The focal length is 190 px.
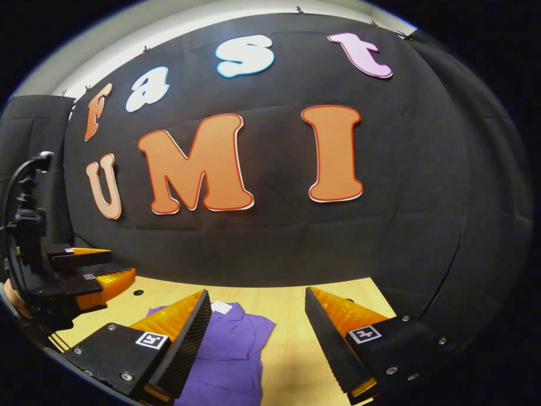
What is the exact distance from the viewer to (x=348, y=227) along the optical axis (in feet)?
1.774

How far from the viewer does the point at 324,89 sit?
1.342 feet

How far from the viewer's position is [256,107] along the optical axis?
43.8 centimetres

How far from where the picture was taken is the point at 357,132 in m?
0.442

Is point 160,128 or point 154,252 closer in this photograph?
point 160,128

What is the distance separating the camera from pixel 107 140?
49.6 centimetres

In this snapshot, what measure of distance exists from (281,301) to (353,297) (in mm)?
258

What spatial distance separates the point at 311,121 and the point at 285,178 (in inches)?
7.28

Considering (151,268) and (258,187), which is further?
(151,268)

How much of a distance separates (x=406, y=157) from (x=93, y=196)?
121.1 cm

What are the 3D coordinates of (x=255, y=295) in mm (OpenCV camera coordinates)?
(-47, 387, 623)

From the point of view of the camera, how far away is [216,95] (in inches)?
17.00

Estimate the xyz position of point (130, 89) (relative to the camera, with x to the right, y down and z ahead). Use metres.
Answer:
(-0.511, -0.510, 0.442)

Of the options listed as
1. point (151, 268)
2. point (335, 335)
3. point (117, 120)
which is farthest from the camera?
point (151, 268)

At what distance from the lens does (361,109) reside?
41.8cm

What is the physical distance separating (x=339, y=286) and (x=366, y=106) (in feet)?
2.262

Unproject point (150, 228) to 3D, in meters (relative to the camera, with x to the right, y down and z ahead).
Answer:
(-0.436, 0.101, 0.587)

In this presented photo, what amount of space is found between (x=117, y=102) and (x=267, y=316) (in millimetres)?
1054

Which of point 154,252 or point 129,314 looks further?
point 154,252

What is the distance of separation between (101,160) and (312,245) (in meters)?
0.884

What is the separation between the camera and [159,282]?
27.29 inches

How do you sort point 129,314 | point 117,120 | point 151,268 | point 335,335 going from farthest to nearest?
point 151,268
point 117,120
point 129,314
point 335,335

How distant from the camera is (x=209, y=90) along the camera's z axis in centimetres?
42.8
